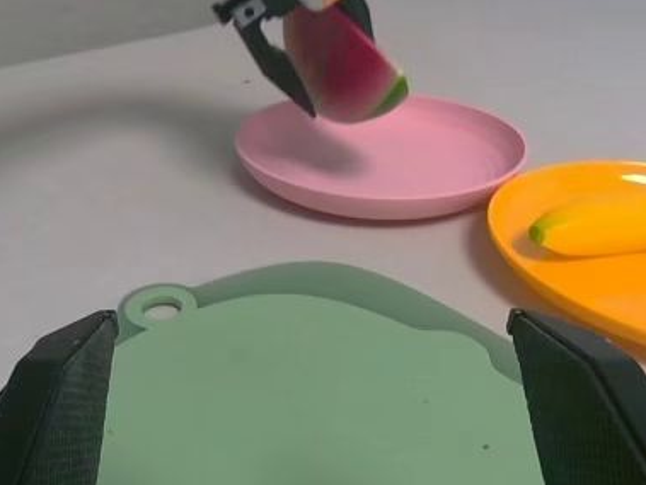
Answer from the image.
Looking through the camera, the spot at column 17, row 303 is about 327 mm away.
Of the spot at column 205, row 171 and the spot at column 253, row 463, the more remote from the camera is the spot at column 205, row 171.
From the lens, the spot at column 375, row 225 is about 407 mm away.
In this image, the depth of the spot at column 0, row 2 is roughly 982 mm.
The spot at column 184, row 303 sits 326 mm from the camera.
